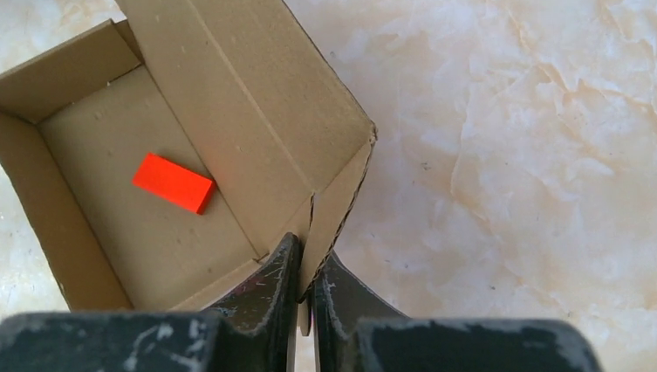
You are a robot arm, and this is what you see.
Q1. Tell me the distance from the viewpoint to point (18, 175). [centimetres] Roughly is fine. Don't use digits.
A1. twenty-three centimetres

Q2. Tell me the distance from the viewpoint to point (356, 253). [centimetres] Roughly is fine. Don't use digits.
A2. twenty-five centimetres

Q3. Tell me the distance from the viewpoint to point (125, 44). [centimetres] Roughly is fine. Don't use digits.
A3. twenty-six centimetres

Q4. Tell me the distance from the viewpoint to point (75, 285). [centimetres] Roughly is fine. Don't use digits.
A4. twenty-three centimetres

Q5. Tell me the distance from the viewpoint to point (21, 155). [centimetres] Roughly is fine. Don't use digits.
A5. twenty-five centimetres

